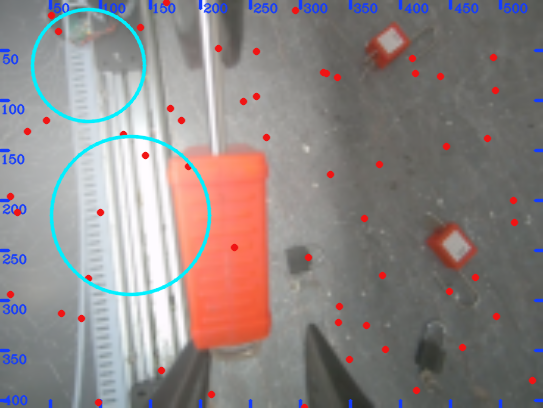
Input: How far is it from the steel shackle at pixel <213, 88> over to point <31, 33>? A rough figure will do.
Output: Approx. 49 centimetres.
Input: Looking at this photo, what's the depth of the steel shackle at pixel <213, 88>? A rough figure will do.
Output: Approx. 5 centimetres.
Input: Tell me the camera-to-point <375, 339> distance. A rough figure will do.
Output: Approx. 32 centimetres.
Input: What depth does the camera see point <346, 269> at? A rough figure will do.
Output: Approx. 33 centimetres.
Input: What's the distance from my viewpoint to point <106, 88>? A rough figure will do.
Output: Approx. 32 centimetres.
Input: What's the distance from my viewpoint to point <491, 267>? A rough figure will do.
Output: Approx. 34 centimetres.
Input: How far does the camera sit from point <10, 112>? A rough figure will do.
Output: Approx. 31 centimetres.
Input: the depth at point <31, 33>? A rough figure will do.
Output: Approx. 32 centimetres.
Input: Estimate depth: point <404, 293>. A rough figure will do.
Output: Approx. 33 centimetres.
